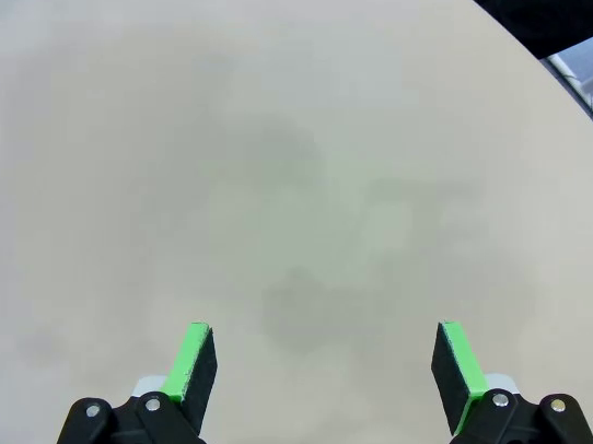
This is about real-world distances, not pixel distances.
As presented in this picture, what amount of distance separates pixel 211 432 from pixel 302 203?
17.0 centimetres

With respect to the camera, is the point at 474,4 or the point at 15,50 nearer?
the point at 15,50

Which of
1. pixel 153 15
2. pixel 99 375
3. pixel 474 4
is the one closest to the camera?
pixel 99 375

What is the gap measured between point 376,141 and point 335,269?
0.097m

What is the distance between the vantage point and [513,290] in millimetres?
281

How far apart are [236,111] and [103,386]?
214mm

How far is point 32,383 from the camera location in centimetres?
22.7

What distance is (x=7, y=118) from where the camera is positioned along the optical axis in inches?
9.73

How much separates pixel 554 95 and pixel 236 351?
14.16 inches

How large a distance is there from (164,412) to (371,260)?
0.201 metres

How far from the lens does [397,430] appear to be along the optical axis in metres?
0.256

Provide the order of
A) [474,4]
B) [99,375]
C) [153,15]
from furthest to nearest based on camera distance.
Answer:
[474,4] > [153,15] > [99,375]

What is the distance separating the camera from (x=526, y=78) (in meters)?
0.310

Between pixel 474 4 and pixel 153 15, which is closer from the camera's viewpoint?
pixel 153 15

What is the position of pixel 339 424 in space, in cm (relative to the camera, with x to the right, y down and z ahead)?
(2.9, 14.2, 25.2)

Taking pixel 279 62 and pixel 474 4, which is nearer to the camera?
pixel 279 62

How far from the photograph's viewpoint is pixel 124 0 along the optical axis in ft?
0.885

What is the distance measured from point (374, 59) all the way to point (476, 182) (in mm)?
125

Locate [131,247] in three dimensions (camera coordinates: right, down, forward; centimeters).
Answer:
(-11.0, 1.7, 25.0)

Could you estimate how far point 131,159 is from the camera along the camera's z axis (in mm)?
257

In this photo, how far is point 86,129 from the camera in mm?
255

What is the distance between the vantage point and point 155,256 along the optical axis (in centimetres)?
25.1

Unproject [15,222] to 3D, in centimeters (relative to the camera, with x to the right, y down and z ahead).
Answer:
(-20.5, 0.1, 24.0)
